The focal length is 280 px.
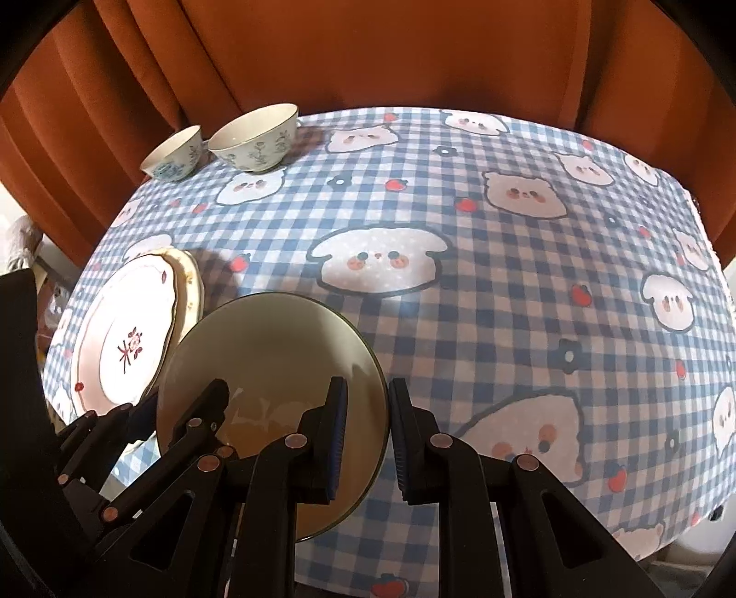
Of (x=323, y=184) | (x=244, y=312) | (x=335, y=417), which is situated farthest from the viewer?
(x=323, y=184)

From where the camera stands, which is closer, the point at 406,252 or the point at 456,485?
the point at 456,485

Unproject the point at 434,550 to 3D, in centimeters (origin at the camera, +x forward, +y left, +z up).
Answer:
(13.1, -4.4, -15.0)

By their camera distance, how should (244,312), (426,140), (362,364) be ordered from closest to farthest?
(362,364)
(244,312)
(426,140)

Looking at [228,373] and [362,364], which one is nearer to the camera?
[362,364]

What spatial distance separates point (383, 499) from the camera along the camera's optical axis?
153 millimetres

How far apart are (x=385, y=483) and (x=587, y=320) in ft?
0.672

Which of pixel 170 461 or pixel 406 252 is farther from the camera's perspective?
pixel 406 252

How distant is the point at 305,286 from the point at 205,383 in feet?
0.387

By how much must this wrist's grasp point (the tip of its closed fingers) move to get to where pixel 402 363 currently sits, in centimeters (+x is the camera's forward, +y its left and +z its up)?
(6.5, -2.4, 0.4)

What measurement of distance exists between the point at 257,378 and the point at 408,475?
0.120 m

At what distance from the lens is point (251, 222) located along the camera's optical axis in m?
0.285

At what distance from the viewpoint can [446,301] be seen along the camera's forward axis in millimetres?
211

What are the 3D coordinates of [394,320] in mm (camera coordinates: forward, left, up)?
(209, -22, -3)

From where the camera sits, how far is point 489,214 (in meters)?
0.249

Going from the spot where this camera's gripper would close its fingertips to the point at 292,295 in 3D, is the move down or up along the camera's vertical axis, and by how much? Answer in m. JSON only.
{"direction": "up", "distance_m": 0.047}

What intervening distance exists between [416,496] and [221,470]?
5.5cm

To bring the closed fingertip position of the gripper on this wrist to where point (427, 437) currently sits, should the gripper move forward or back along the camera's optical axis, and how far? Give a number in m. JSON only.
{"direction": "back", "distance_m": 0.047}

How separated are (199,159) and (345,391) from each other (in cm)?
53.7

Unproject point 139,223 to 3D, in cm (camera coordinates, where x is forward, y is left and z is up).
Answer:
(34.7, 38.4, 15.7)

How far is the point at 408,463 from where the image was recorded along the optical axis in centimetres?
7.3

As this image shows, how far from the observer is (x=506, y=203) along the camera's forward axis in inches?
10.04

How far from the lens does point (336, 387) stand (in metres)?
0.110

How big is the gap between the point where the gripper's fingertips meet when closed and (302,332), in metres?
0.049

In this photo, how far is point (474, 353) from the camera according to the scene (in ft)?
0.622

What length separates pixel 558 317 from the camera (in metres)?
0.192

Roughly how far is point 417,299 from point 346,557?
19.6cm
